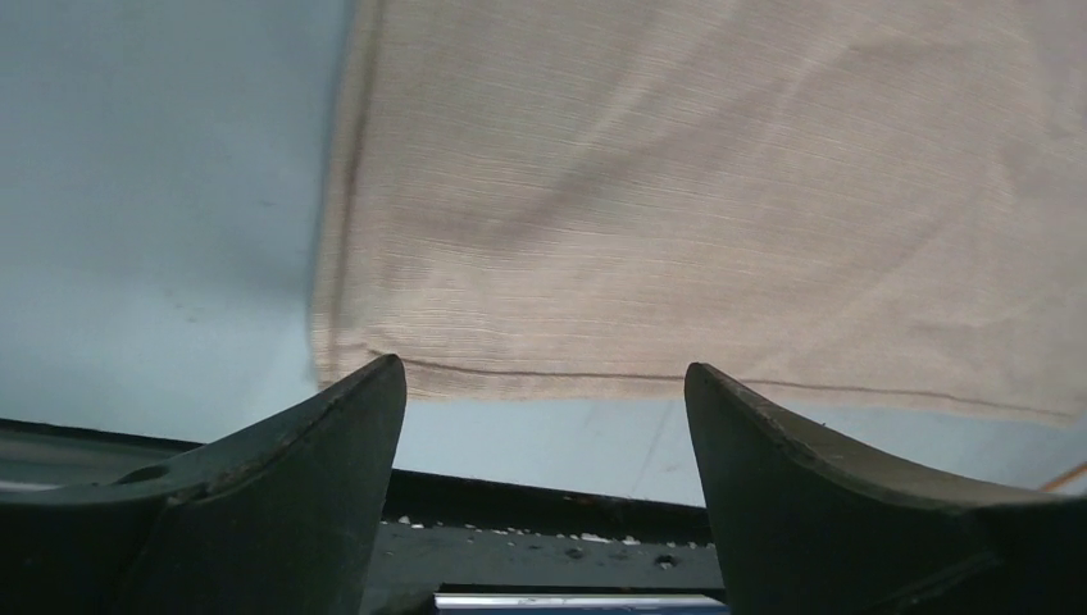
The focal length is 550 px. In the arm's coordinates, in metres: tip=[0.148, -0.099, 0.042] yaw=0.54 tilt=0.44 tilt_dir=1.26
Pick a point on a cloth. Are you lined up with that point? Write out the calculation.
Cloth: pixel (756, 186)
Going straight down, the gripper lands at: (503, 305)
Error right in the image ≈ 0.089 m
Error up in the image ≈ 0.028 m
Image right, in the arm's axes = (cos(yaw), sin(yaw)) = (cos(0.54), sin(0.54)) = (0.858, 0.514)
Image up, in the arm's axes = (-sin(yaw), cos(yaw)) = (-0.514, 0.858)
Move = error right · image right + error up · image up = 0.089 · (0.858, 0.514) + 0.028 · (-0.514, 0.858) = (0.062, 0.070) m
Goal = tip + move = (0.148, -0.099) + (0.062, 0.070) = (0.210, -0.029) m
Length of the move = √(0.062² + 0.070²) = 0.094 m
Lined up (within 0.02 m)? 0.094 ≥ 0.02, so no
